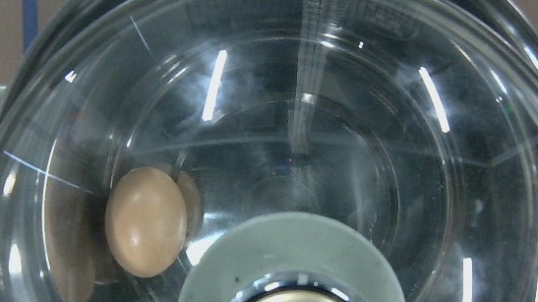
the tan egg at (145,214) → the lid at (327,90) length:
12 centimetres
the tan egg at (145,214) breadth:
4 centimetres
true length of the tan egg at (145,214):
6 centimetres
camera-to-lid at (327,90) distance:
25 centimetres
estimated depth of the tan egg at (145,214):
23 centimetres
